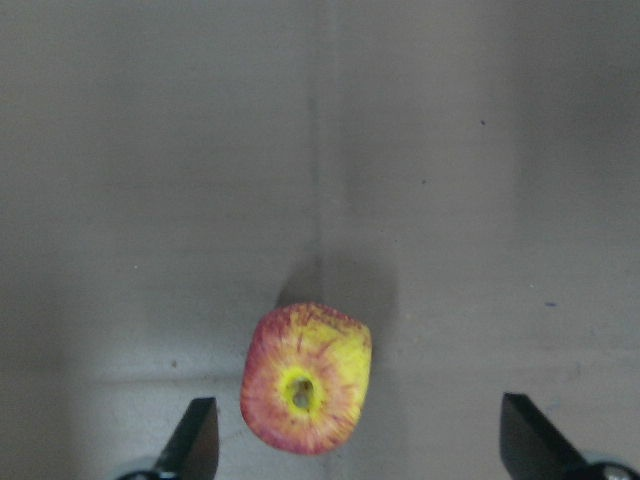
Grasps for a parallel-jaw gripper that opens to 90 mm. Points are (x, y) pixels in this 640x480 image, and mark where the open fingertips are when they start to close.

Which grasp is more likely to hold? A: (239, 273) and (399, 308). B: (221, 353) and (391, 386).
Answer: B

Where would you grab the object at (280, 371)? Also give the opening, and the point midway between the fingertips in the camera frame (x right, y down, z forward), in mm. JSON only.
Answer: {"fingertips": [[228, 356], [385, 377]], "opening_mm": 80, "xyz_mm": [-7, 63, 234]}

